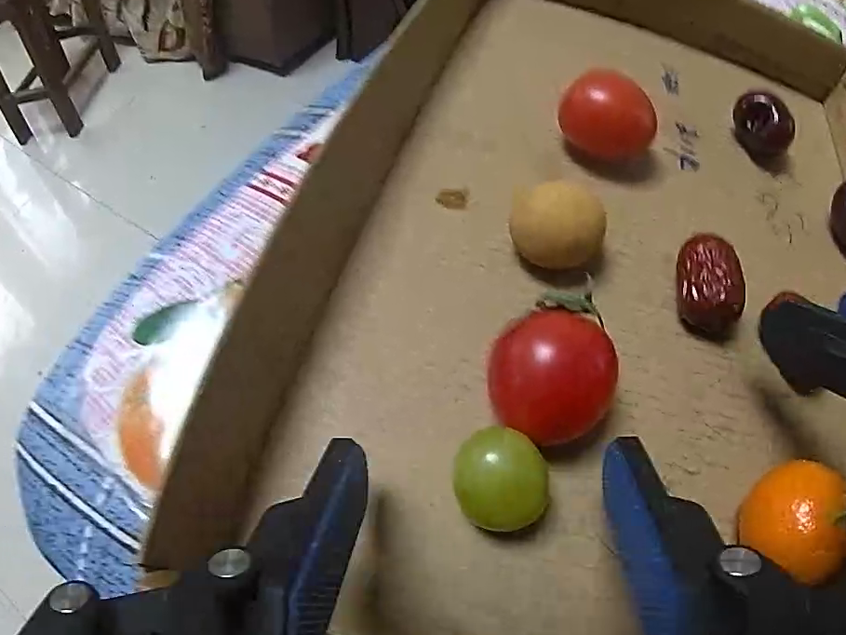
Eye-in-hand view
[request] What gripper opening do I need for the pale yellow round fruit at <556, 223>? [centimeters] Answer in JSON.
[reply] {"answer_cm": 2.9}
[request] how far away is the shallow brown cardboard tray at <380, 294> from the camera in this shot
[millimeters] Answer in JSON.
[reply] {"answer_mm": 168}
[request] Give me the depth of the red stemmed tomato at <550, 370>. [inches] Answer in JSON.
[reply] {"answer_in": 5.1}
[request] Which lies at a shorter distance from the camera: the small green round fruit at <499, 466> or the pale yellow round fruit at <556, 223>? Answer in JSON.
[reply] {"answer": "small green round fruit"}
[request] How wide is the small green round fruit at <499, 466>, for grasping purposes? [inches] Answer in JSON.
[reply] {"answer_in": 0.8}
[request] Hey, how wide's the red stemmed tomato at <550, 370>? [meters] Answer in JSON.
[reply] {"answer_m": 0.031}
